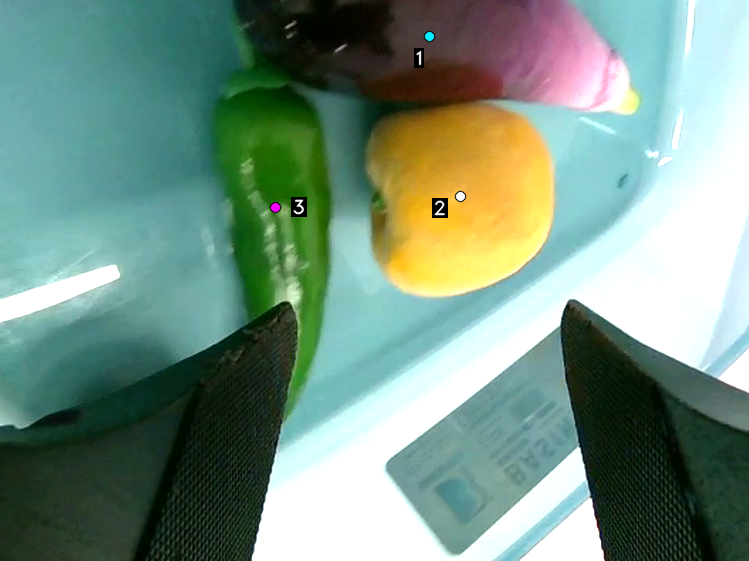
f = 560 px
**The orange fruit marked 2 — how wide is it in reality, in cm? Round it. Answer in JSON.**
{"estimate_cm": 6}

